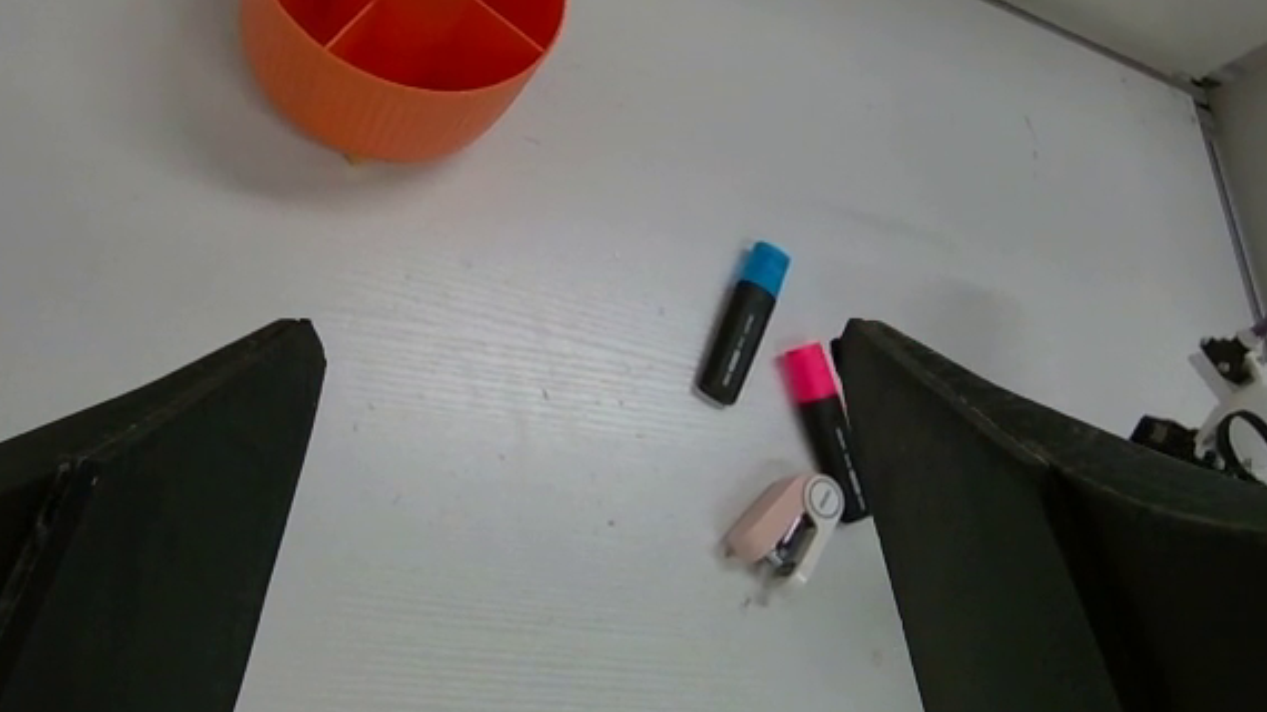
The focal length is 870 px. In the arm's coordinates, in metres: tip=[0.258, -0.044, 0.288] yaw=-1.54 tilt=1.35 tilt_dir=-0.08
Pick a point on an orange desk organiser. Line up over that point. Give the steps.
Orange desk organiser: pixel (470, 18)
Going straight down, the gripper lands at: (324, 525)
Offset right in the image ≈ 0.025 m
Offset up in the image ≈ 0.222 m
Image right, in the arm's axes = (cos(yaw), sin(yaw)) = (cos(-1.54), sin(-1.54)) = (0.031, -1.000)
Image up, in the arm's axes = (-sin(yaw), cos(yaw)) = (1.000, 0.031)
Move = offset right · image right + offset up · image up = 0.025 · (0.031, -1.000) + 0.222 · (1.000, 0.031) = (0.223, -0.018) m
Goal = tip + move = (0.258, -0.044) + (0.223, -0.018) = (0.481, -0.062) m
Distance to move = √(0.223² + (-0.018)²) = 0.224 m
Already lined up (within 0.02 m)? 0.224 ≥ 0.02, so no
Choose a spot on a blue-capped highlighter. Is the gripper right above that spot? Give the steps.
Blue-capped highlighter: pixel (736, 339)
Going straight down, the gripper lands at: (324, 525)
Offset right in the image ≈ 0.213 m
Offset up in the image ≈ 0.112 m
Image right, in the arm's axes = (cos(yaw), sin(yaw)) = (cos(-1.54), sin(-1.54)) = (0.031, -1.000)
Image up, in the arm's axes = (-sin(yaw), cos(yaw)) = (1.000, 0.031)
Move = offset right · image right + offset up · image up = 0.213 · (0.031, -1.000) + 0.112 · (1.000, 0.031) = (0.119, -0.210) m
Goal = tip + move = (0.258, -0.044) + (0.119, -0.210) = (0.377, -0.254) m
Distance to move = √(0.119² + (-0.210)²) = 0.241 m
Lined up (within 0.02 m)? 0.241 ≥ 0.02, so no
